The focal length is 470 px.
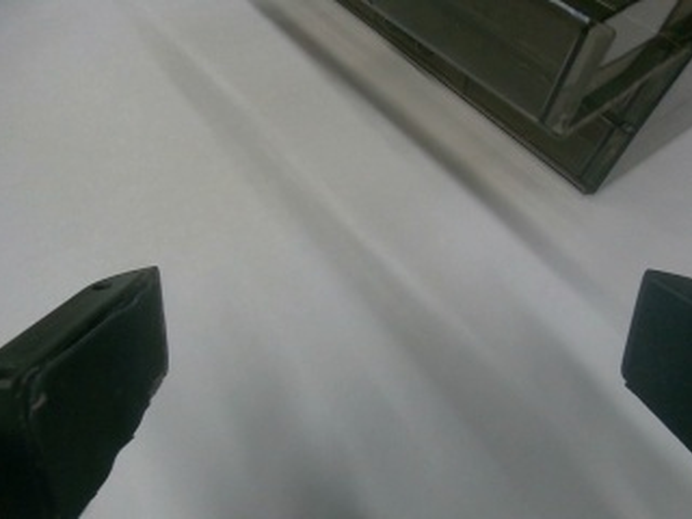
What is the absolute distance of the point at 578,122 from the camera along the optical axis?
0.124 meters

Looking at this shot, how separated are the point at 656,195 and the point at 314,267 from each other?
0.154 m

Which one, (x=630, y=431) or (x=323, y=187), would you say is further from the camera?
(x=323, y=187)

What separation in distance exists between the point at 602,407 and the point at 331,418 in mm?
89

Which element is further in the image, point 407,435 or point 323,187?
point 323,187

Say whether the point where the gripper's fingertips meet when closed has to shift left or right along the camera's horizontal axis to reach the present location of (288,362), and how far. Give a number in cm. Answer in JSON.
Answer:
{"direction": "left", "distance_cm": 2.8}

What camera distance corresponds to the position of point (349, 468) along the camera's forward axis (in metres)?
0.140

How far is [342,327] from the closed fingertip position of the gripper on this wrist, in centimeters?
5.6

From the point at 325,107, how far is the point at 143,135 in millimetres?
85

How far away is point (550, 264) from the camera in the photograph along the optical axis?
0.183 metres

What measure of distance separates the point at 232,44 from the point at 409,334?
7.33 inches

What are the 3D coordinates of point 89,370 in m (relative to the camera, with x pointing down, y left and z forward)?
(0.016, 0.036, 0.066)

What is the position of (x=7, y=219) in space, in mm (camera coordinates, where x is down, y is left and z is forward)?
(-16, 134, 183)

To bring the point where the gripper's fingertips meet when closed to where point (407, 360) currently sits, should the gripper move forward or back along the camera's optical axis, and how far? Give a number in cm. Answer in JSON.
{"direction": "forward", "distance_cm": 4.7}

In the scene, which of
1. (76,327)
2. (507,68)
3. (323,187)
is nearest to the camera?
(76,327)

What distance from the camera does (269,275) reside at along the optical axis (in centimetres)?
17.5

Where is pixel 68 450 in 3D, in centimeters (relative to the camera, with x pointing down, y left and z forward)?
(2.5, 3.7, 6.1)

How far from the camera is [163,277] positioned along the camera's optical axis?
0.566ft

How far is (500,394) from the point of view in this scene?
0.507ft

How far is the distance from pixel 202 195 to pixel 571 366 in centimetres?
15.5

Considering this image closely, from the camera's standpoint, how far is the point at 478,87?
225 millimetres

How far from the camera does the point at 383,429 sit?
0.147 meters

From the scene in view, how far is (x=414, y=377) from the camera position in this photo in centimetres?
15.6

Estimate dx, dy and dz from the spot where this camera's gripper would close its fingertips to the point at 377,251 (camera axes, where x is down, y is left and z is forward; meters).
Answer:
(-0.011, -0.004, 0.071)

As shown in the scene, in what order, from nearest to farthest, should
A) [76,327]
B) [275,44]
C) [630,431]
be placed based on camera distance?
[76,327] → [630,431] → [275,44]

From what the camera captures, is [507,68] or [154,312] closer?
[154,312]

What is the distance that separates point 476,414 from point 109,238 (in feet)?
0.488
